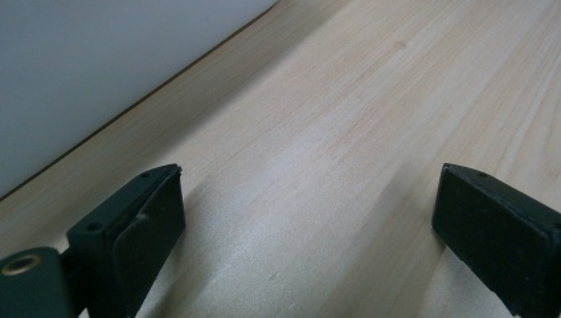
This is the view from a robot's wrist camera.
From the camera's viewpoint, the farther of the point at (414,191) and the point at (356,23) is the point at (356,23).
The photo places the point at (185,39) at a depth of 4.5 inches.
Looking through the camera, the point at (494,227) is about 2.7 inches away.
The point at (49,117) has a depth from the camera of 3.6 inches.
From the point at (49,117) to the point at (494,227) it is 5.1 inches.
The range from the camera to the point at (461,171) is 3.1 inches.
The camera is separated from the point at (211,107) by 4.8 inches.
